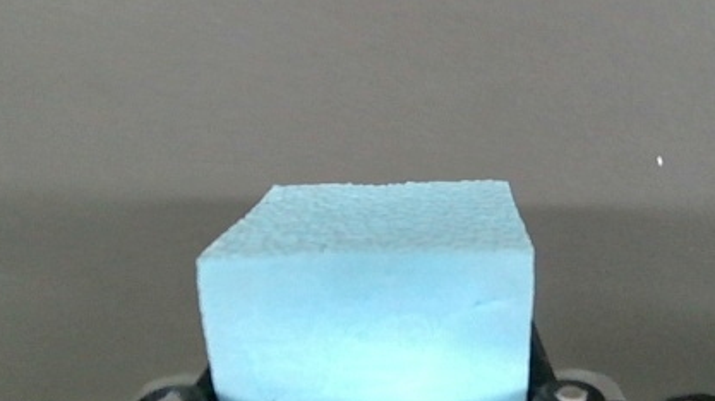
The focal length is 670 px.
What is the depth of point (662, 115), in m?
0.265
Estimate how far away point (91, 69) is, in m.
0.266
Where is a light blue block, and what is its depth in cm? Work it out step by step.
Position in the image: (367, 309)
Edge pixels: (208, 350), (528, 350)
Size in the image = 528 − 208 = 320 px
Actual size ≈ 5.7 cm
Depth = focal length × actual size ÷ size in the image = 670 × 5.7 ÷ 320 = 11.9 cm
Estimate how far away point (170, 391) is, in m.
0.117
